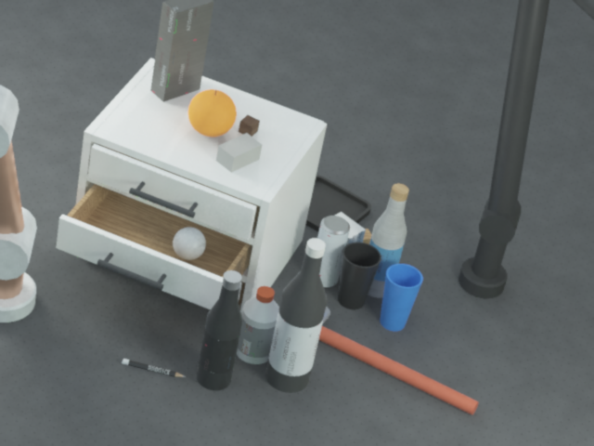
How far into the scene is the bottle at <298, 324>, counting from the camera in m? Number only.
3.17

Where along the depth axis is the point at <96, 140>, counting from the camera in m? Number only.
3.29

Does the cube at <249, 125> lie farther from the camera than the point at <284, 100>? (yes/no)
no

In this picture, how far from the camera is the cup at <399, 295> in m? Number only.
3.38

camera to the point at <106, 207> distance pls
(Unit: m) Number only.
3.41

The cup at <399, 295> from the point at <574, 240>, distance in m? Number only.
0.52

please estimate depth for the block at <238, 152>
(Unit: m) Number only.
3.26

